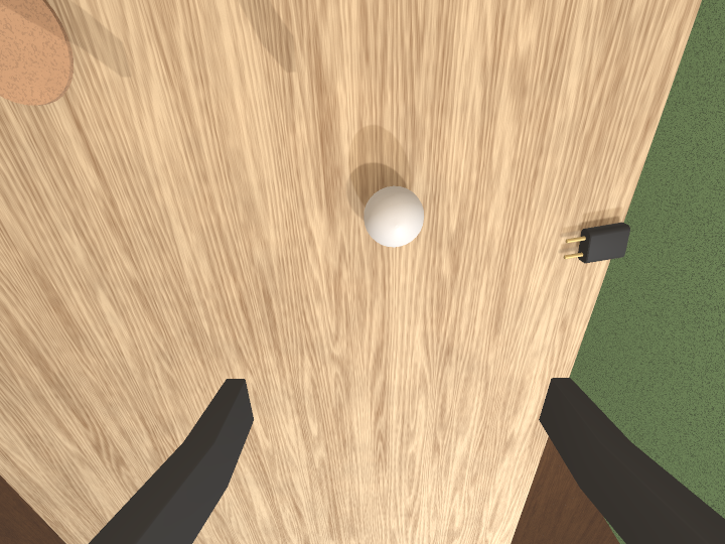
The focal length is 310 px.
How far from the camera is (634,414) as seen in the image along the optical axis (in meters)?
0.640

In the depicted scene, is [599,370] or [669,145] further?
[599,370]

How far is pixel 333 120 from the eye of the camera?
283 mm

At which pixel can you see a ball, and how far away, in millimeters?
(394,217), 268 millimeters

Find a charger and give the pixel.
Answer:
[601, 243]

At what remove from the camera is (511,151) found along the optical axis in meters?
0.297

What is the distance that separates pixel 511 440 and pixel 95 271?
2.016 ft

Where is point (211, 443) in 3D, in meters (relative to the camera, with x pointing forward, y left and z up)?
(0.086, 0.041, -0.047)

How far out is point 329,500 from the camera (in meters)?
0.564

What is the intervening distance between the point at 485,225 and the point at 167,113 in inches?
12.69

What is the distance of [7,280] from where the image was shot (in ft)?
1.159

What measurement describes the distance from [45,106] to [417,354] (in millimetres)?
454

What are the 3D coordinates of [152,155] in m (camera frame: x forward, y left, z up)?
(0.295, 0.198, 0.110)

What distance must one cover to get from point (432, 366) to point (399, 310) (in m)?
0.103

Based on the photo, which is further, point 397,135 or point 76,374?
point 76,374

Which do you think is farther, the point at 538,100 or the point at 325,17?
the point at 538,100

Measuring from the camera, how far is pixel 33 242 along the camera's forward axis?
333 mm

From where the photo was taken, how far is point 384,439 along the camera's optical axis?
19.25 inches

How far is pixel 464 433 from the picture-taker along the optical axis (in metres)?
0.485

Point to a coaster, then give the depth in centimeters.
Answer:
(33, 53), 25.5 centimeters
